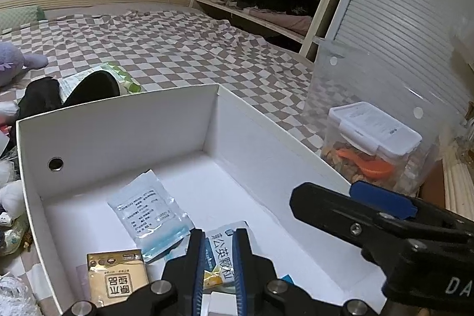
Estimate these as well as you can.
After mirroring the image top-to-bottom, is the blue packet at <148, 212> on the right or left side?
Left.
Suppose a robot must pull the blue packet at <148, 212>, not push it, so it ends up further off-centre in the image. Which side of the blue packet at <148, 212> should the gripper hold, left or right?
Left.
